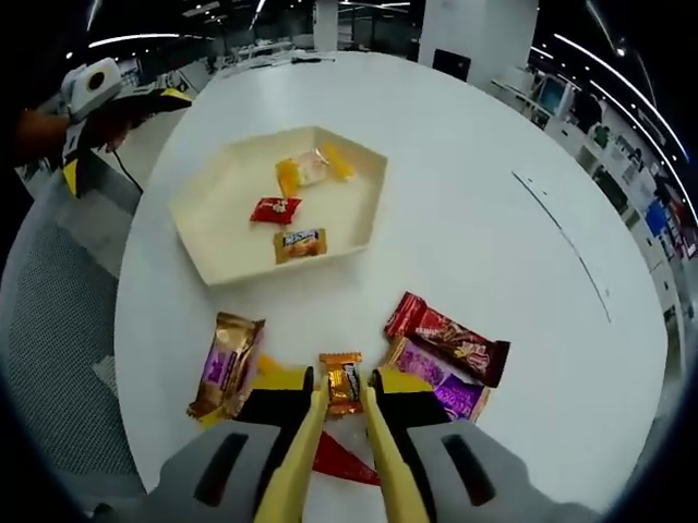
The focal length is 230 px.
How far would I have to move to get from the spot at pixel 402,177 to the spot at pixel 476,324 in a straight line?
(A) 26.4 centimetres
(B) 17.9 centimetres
B
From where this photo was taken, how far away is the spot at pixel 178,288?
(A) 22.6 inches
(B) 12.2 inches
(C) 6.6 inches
C
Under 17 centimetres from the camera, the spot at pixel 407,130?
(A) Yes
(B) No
B
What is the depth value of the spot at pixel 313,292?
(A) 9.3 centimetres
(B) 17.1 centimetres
B
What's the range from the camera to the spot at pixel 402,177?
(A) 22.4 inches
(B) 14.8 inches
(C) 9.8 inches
C
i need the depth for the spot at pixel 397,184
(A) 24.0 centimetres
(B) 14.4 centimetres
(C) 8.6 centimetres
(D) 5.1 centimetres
A
